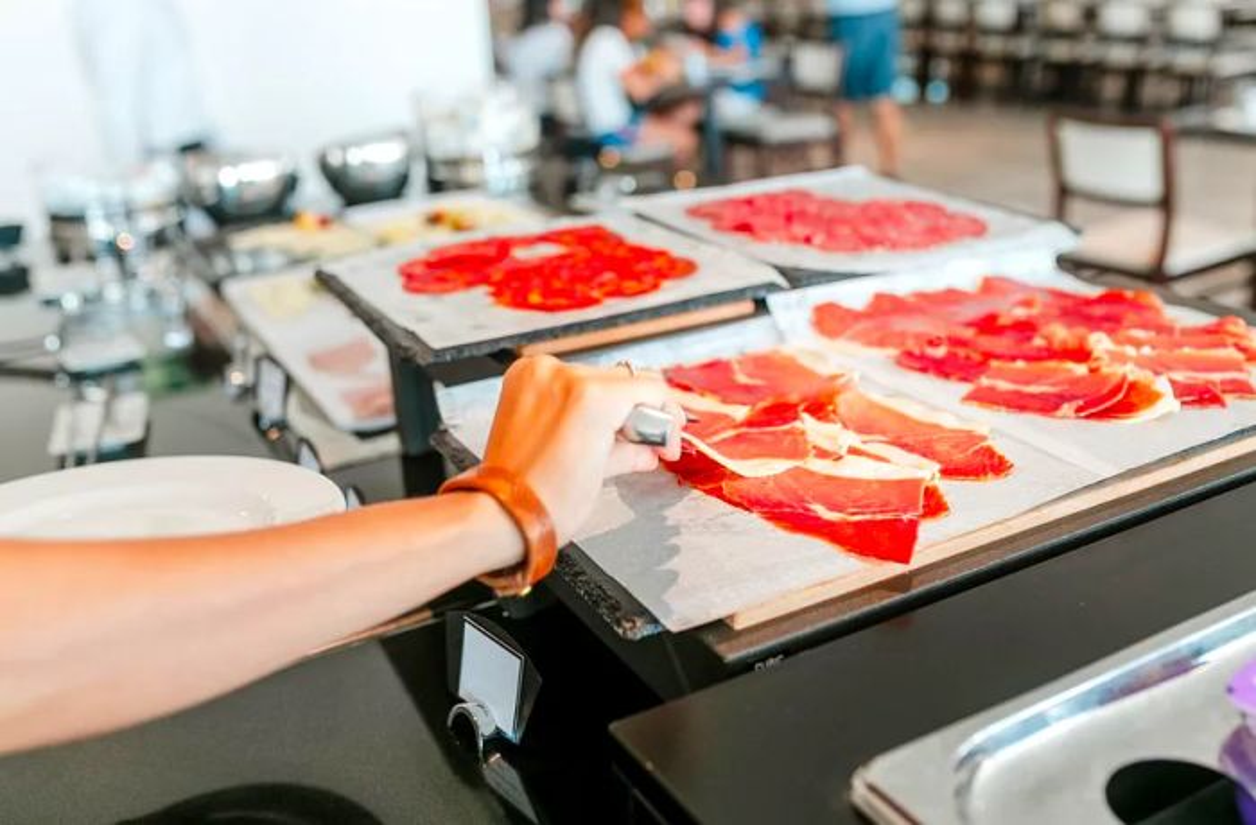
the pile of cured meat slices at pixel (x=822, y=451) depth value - 1.21 m
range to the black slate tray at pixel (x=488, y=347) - 1.30 m
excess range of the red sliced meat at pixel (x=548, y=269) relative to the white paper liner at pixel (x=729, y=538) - 0.37 m
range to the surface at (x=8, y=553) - 0.87 m
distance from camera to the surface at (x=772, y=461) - 1.19 m
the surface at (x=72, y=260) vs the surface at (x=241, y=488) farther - the surface at (x=72, y=260)
